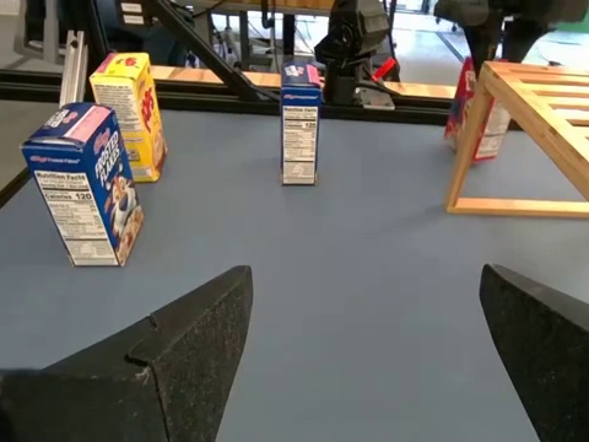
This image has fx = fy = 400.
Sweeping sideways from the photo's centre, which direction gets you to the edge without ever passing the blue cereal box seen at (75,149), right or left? right
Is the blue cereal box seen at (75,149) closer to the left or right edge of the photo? left
